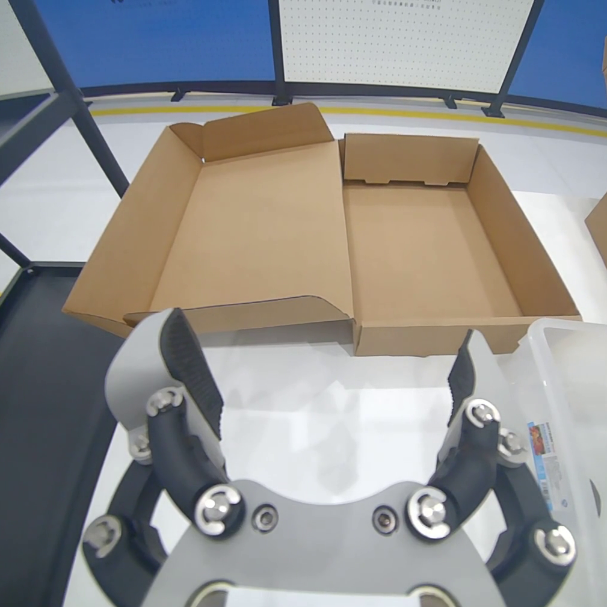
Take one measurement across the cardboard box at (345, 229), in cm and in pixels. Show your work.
Actual span ~ 46.0 cm
Endpoints: (116, 211), (542, 246)
Span in pixels = sqrt((542 - 116)**2 + (246 - 211)**2) = 427 px
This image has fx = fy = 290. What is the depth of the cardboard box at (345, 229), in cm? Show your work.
Distance from the camera = focal length * actual span / span in pixels = 290 * 46.0 / 427 = 31.2 cm
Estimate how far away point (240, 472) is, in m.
0.246
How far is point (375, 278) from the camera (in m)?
0.356
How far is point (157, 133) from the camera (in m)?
1.385
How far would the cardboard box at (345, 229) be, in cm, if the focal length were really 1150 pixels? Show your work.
Distance from the camera = focal length * actual span / span in pixels = 1150 * 46.0 / 427 = 123.9 cm
